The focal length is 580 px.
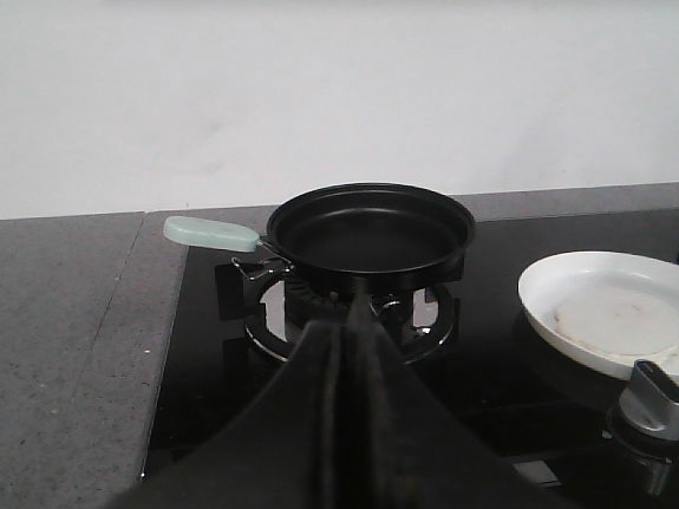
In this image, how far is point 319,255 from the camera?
481 mm

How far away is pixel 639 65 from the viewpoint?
2.388ft

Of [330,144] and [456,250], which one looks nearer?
[456,250]

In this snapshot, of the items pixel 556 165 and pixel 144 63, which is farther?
pixel 556 165

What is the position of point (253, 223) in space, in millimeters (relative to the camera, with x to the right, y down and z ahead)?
(-103, -37, 691)

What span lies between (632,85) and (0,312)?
2.489ft

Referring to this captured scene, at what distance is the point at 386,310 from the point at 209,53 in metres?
0.390

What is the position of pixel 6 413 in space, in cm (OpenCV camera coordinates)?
(-22.4, 10.7, 40.2)

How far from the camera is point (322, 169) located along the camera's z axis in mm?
731

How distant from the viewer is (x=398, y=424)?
78mm

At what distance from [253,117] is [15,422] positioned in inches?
16.32

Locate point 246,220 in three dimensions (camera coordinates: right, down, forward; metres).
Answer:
(-0.113, -0.042, 0.702)

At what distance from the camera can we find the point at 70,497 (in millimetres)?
340

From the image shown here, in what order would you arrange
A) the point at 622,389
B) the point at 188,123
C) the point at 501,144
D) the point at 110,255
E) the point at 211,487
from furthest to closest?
the point at 501,144 > the point at 188,123 > the point at 110,255 > the point at 622,389 > the point at 211,487

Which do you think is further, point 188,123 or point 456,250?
point 188,123

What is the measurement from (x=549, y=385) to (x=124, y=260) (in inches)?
16.73

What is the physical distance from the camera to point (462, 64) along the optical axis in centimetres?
69.2

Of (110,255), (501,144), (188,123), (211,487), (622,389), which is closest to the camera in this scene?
(211,487)

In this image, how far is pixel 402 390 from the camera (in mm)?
89

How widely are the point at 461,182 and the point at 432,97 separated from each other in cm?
12.6

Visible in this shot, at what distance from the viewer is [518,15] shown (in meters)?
0.674

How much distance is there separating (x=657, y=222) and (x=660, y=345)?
319mm

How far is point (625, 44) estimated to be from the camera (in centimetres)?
71.1
